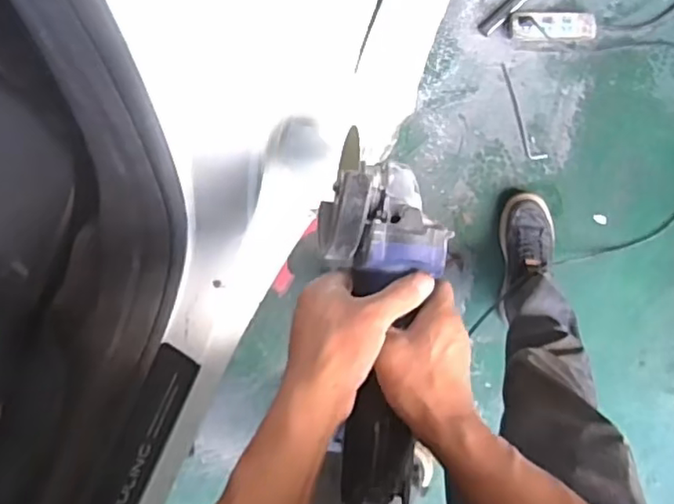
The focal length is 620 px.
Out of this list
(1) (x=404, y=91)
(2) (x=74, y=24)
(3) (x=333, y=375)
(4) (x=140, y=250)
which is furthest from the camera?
(4) (x=140, y=250)

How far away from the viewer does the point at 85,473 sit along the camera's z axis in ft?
2.677

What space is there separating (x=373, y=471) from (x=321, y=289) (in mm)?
146

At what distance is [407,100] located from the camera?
1.848ft

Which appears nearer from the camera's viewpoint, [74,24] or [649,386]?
[74,24]

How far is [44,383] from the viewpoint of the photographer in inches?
29.90

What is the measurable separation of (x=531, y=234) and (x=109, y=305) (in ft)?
2.521

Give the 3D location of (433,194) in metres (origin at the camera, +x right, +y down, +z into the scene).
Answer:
(0.196, -0.116, 1.221)

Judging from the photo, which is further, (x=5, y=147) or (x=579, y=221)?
(x=579, y=221)

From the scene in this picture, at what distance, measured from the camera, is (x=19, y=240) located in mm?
635

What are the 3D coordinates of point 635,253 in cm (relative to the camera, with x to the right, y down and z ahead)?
(63.0, 0.7, 123.1)

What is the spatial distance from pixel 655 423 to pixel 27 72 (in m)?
1.278

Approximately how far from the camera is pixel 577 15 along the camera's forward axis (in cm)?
116.8

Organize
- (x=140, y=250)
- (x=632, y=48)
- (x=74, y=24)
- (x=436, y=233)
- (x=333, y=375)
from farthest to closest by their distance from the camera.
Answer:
(x=632, y=48)
(x=140, y=250)
(x=436, y=233)
(x=333, y=375)
(x=74, y=24)

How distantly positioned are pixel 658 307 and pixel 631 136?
36.7 centimetres

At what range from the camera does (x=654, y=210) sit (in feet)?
4.035

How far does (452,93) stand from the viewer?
1.225 m

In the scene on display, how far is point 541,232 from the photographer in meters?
1.195

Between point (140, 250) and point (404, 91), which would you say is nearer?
point (404, 91)

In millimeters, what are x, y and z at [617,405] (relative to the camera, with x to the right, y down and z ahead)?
(592, 324, 1267)

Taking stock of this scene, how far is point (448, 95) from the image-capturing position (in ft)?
4.013

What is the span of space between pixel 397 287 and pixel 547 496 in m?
0.174

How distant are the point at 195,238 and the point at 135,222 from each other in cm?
6.9
